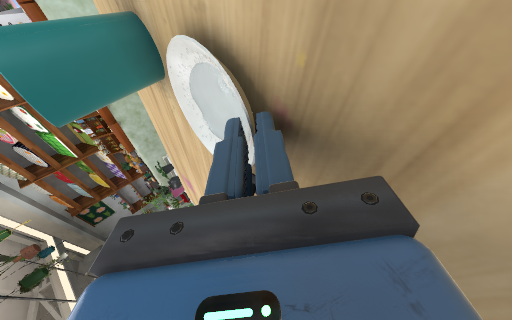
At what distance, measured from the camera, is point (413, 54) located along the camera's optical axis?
7.1cm

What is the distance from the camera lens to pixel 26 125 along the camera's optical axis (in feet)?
10.28

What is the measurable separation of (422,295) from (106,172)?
231.85 inches

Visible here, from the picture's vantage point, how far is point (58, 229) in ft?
15.18

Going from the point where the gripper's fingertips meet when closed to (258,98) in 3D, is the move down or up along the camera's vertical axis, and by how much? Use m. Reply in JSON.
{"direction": "up", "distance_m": 0.024}

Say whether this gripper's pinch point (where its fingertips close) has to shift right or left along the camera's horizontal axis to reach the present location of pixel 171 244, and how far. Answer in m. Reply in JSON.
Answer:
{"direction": "left", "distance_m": 0.023}

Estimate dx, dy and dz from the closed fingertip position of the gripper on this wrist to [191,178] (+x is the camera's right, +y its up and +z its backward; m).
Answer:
(-0.174, -0.073, -0.397)

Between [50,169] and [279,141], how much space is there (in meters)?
5.01

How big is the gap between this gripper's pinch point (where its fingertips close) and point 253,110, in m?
0.02

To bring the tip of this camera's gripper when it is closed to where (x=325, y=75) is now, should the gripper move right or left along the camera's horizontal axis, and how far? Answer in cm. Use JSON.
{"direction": "right", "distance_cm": 3.8}

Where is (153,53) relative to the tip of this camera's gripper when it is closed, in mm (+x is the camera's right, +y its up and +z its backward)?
(-117, 103, -81)

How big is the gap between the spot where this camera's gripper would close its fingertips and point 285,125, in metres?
0.03

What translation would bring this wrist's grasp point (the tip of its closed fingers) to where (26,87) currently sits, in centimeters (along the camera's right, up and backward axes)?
(-19.7, 4.1, -2.2)

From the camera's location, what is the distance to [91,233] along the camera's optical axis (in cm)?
533.4

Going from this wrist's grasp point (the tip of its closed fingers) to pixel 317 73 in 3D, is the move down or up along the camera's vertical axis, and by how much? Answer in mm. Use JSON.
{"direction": "up", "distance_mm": 22}

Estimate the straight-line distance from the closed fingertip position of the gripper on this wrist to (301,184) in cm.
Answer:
6.2

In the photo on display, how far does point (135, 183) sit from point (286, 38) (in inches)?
253.64

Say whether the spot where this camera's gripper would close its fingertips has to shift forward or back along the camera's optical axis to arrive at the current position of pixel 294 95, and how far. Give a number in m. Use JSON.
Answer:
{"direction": "back", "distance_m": 0.031}

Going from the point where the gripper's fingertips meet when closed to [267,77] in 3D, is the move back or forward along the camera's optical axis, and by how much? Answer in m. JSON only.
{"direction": "back", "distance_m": 0.023}

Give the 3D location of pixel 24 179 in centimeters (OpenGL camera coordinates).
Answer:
(-384.2, -32.4, -331.2)
